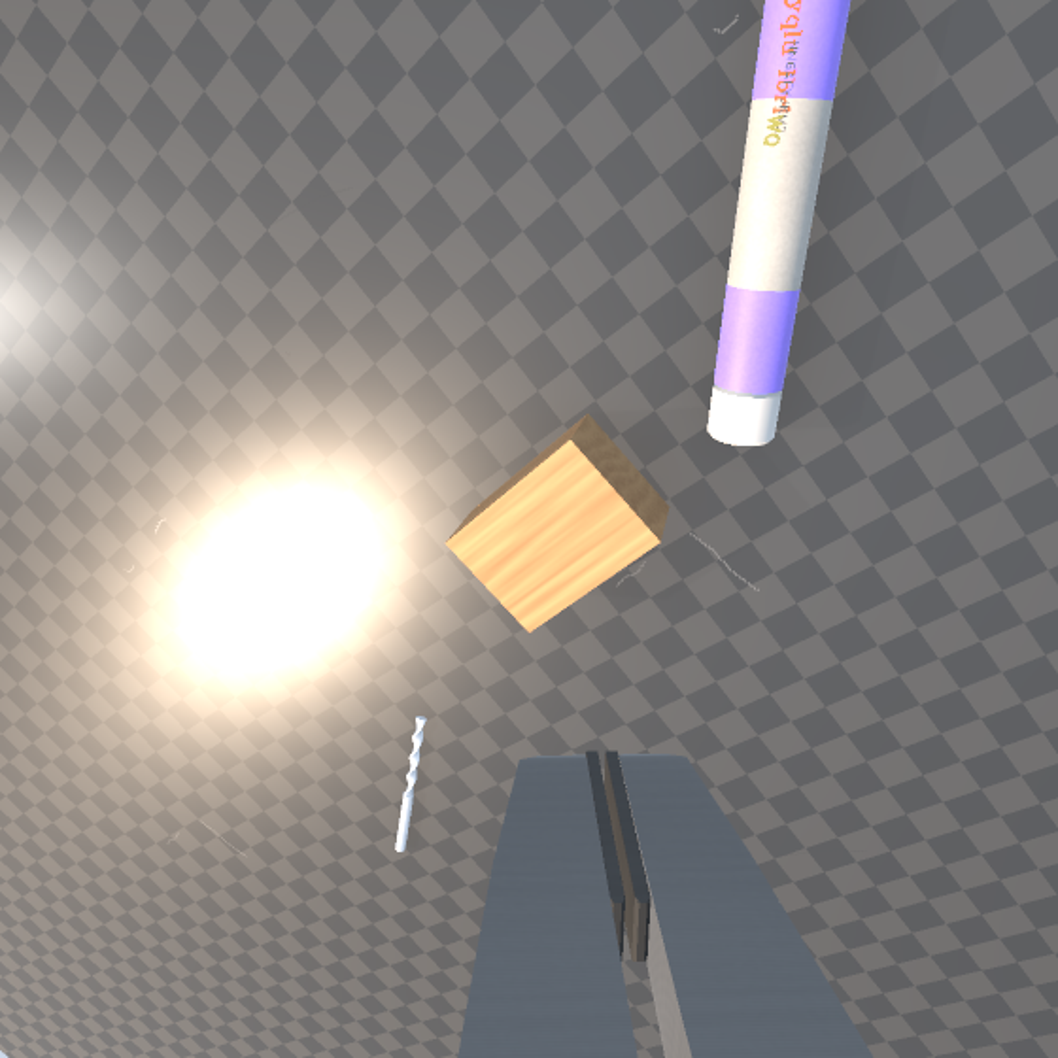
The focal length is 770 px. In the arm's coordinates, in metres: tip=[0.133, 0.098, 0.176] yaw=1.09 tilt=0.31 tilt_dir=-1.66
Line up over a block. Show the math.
Block: pixel (562, 526)
Spot straight below the gripper: (680, 456)
Error right in the image ≈ -0.024 m
Error up in the image ≈ -0.012 m
Image right, in the arm's axes = (cos(yaw), sin(yaw)) = (cos(1.09), sin(1.09)) = (0.462, 0.887)
Image up, in the arm's axes = (-sin(yaw), cos(yaw)) = (-0.887, 0.462)
Move = error right * image right + error up * image up = -0.024 * (0.462, 0.887) + (-0.012) * (-0.887, 0.462) = (0.000, -0.027) m
Goal = tip + move = (0.133, 0.098) + (0.000, -0.027) = (0.133, 0.071) m
Distance to move = sqrt(0.000^2 + (-0.027)^2) = 0.027 m
Lined up before moving (within 0.02 m)? 0.027 >= 0.02, so no
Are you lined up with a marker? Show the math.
Marker: pixel (775, 212)
Spot straight below the gripper: (680, 456)
Error right in the image ≈ 0.015 m
Error up in the image ≈ 0.055 m
Image right, in the arm's axes = (cos(yaw), sin(yaw)) = (cos(1.09), sin(1.09)) = (0.462, 0.887)
Image up, in the arm's axes = (-sin(yaw), cos(yaw)) = (-0.887, 0.462)
Move = error right * image right + error up * image up = 0.015 * (0.462, 0.887) + 0.055 * (-0.887, 0.462) = (-0.042, 0.039) m
Goal = tip + move = (0.133, 0.098) + (-0.042, 0.039) = (0.091, 0.137) m
Distance to move = sqrt((-0.042)^2 + 0.039^2) = 0.057 m
Lined up (within 0.02 m)? 0.057 >= 0.02, so no
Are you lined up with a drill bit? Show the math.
Drill bit: pixel (410, 786)
Spot straight below the gripper: (680, 456)
Error right in the image ≈ -0.078 m
Error up in the image ≈ -0.122 m
Image right, in the arm's axes = (cos(yaw), sin(yaw)) = (cos(1.09), sin(1.09)) = (0.462, 0.887)
Image up, in the arm's axes = (-sin(yaw), cos(yaw)) = (-0.887, 0.462)
Move = error right * image right + error up * image up = -0.078 * (0.462, 0.887) + (-0.122) * (-0.887, 0.462) = (0.072, -0.126) m
Goal = tip + move = (0.133, 0.098) + (0.072, -0.126) = (0.205, -0.028) m
Distance to move = sqrt(0.072^2 + (-0.126)^2) = 0.145 m
Lined up (within 0.02 m)? 0.145 >= 0.02, so no
